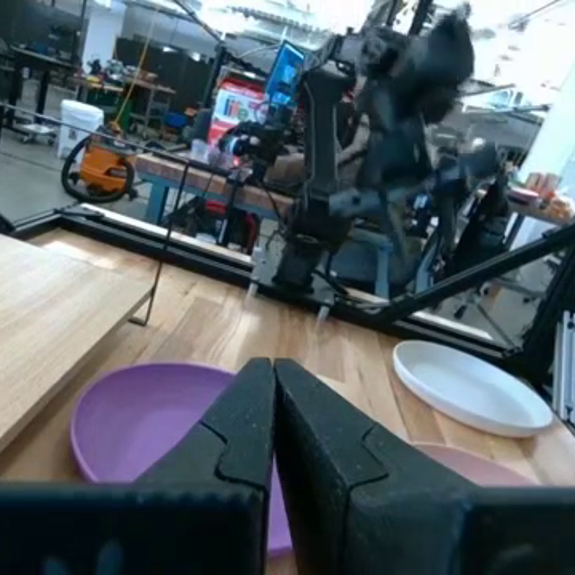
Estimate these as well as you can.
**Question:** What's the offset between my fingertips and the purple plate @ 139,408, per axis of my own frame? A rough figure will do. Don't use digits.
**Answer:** Left by eight centimetres, down by seventeen centimetres, forward by twenty-five centimetres

